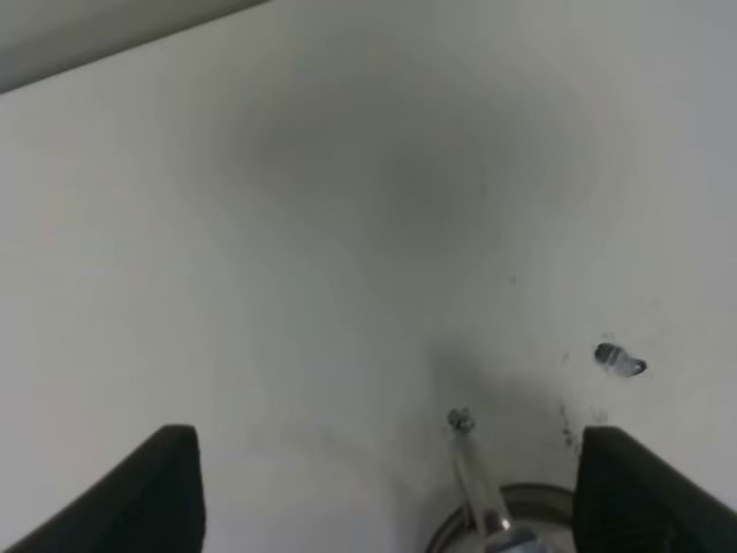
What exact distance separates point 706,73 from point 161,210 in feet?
0.803

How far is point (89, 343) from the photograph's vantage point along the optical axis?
1.035ft

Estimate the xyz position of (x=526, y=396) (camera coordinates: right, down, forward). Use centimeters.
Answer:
(6.4, 4.8, 29.2)

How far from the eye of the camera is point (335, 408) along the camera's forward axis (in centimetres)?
30.0

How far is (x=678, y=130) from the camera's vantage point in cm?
29.8

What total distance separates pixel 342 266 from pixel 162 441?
0.200 meters

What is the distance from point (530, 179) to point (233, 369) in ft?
0.503

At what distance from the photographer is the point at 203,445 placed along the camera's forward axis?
30.5 centimetres

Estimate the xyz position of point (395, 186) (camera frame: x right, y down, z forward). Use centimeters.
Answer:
(0.9, -4.2, 30.8)

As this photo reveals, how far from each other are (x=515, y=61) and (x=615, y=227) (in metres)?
0.085

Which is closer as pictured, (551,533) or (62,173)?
(551,533)

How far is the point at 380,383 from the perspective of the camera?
299 mm

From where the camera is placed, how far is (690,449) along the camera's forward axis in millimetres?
284

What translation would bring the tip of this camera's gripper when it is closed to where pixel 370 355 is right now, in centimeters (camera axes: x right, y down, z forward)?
(-0.5, 0.2, 17.7)

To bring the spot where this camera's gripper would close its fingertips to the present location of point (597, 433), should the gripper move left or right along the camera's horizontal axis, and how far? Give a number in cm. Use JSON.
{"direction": "right", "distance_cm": 3.3}

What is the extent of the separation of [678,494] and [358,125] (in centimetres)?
24.4

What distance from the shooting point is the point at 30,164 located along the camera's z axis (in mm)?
329

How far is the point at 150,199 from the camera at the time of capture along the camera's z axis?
320 millimetres

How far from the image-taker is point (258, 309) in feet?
1.011

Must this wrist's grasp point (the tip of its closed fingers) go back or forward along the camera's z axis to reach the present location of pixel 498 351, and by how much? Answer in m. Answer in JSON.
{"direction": "forward", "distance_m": 0.171}

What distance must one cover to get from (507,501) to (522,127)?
15.6 centimetres

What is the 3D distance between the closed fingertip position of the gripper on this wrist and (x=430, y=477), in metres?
0.179

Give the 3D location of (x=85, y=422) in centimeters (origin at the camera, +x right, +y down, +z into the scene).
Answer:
(-12.8, 6.2, 31.2)
